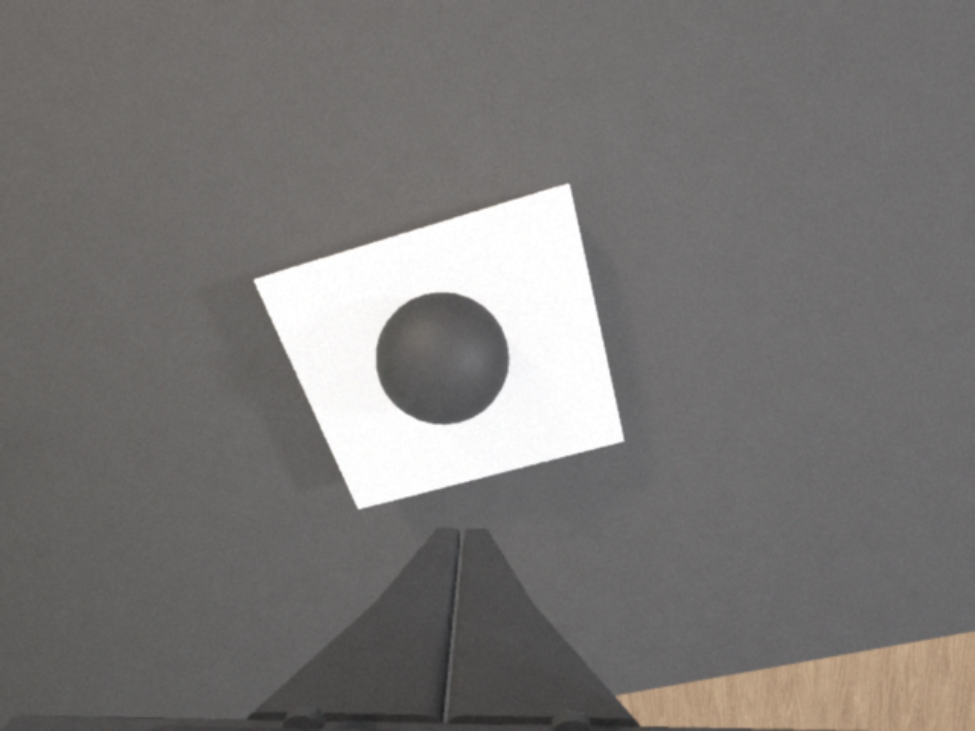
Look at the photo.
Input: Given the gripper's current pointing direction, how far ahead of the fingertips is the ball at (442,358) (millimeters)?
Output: 96 mm
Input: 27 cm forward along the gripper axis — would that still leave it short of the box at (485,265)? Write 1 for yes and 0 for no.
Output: 0
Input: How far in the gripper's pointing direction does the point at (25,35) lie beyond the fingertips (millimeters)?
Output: 200 mm
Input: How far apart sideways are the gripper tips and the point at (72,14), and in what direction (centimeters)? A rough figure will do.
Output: left 22 cm
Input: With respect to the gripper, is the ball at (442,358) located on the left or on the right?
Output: left
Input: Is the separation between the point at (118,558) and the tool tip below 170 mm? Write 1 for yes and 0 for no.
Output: 0
